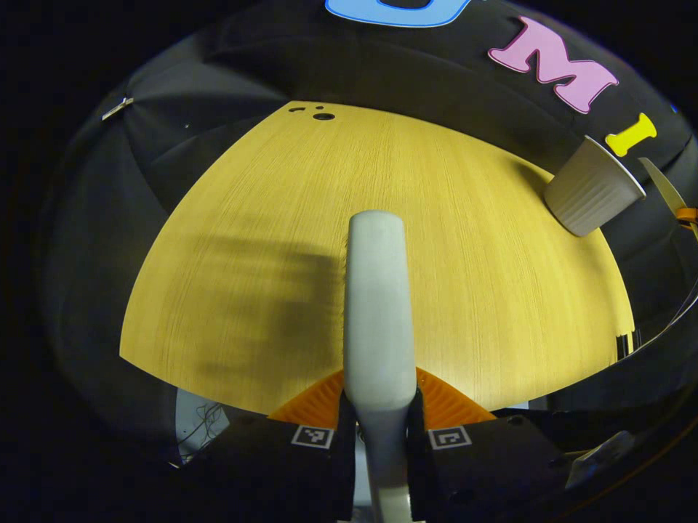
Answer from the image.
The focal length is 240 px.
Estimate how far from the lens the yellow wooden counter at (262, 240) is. 10.2 in
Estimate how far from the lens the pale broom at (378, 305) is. 4.6 in
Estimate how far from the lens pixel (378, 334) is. 4.3 in
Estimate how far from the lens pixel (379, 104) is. 19.8 in
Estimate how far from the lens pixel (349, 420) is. 3.2 in
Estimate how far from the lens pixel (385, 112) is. 20.6 in
